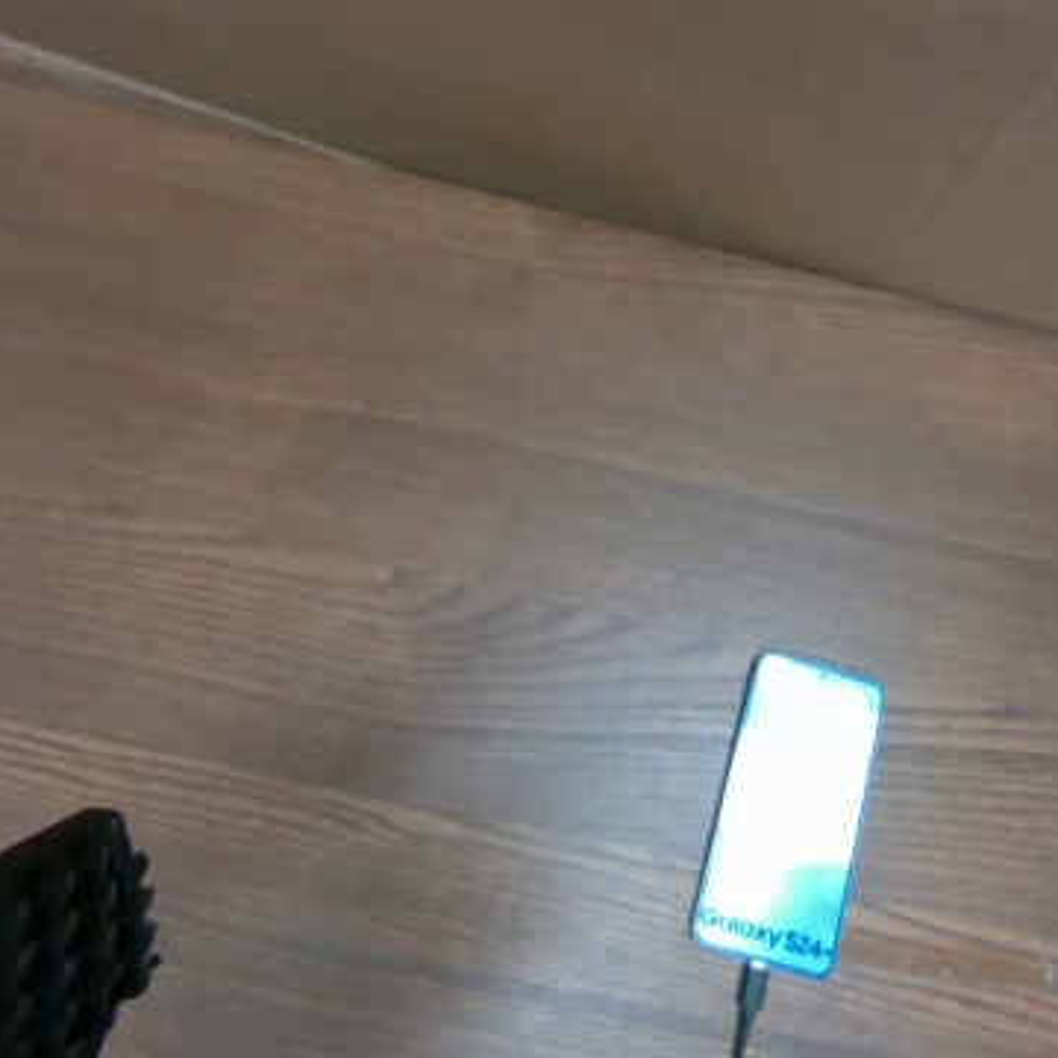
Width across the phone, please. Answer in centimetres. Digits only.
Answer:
8
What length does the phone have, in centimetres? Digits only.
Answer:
16
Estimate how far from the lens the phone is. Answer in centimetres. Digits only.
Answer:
51
